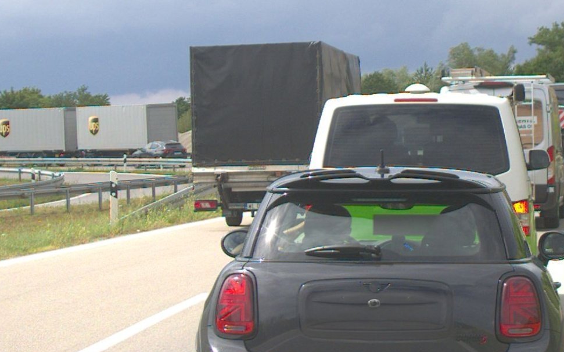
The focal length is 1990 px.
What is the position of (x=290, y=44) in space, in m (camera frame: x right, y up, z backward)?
(0.15, 2.25, -34.16)

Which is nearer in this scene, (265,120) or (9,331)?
(9,331)

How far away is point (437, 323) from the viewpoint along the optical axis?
883 cm

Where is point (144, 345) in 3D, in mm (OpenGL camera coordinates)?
(-1055, -1300, -15275)

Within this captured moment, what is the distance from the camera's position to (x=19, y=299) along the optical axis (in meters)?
19.7

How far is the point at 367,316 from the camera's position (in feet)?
28.9

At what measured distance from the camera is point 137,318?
58.0ft

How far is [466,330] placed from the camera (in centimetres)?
867

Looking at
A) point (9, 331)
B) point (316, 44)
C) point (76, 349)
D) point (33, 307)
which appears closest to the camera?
point (76, 349)

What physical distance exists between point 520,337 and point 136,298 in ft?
37.1

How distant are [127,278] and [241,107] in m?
11.6

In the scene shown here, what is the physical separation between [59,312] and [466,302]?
10112 mm

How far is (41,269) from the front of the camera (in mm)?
24455

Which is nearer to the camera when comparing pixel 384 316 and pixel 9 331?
pixel 384 316

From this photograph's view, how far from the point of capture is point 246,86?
34.3 meters

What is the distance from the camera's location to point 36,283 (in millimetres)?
22265

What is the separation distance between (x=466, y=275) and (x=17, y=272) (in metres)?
16.1

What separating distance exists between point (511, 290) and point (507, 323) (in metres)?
0.15

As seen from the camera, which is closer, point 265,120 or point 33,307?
point 33,307

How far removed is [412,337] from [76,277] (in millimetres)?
14472

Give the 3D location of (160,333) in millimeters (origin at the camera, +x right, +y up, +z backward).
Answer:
(-996, -1276, -16203)

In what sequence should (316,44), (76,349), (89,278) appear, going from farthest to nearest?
1. (316,44)
2. (89,278)
3. (76,349)

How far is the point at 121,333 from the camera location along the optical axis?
16366mm
